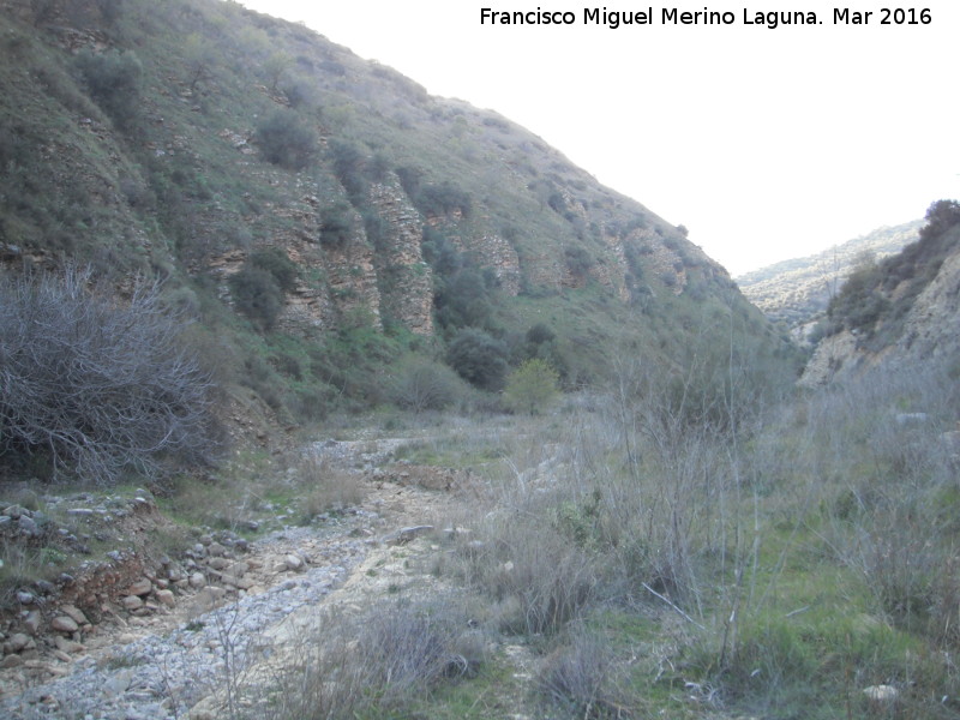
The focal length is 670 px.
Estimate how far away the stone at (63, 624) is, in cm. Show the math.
Endpoints: (51, 622), (79, 626)
True size ≈ 19.5 cm
Apparent size = √((79 − 51)² + (626 − 622)²) = 28 px
Depth = focal length × true size ÷ apparent size = 670 × 19.5 ÷ 28 = 466.6 cm
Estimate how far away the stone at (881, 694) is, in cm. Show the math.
Endpoints: (862, 693), (899, 693)
True size ≈ 16.0 cm
Apparent size = 899 − 862 = 37 px
Depth = focal length × true size ÷ apparent size = 670 × 16.0 ÷ 37 = 289.7 cm
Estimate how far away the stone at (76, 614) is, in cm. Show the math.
Endpoints: (63, 605), (88, 624)
True size ≈ 22.3 cm
Apparent size = √((88 − 63)² + (624 − 605)²) = 31 px
Depth = focal length × true size ÷ apparent size = 670 × 22.3 ÷ 31 = 482.0 cm
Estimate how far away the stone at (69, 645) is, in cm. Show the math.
Endpoints: (53, 639), (84, 650)
True size ≈ 22.1 cm
Apparent size = √((84 − 53)² + (650 − 639)²) = 33 px
Depth = focal length × true size ÷ apparent size = 670 × 22.1 ÷ 33 = 448.7 cm
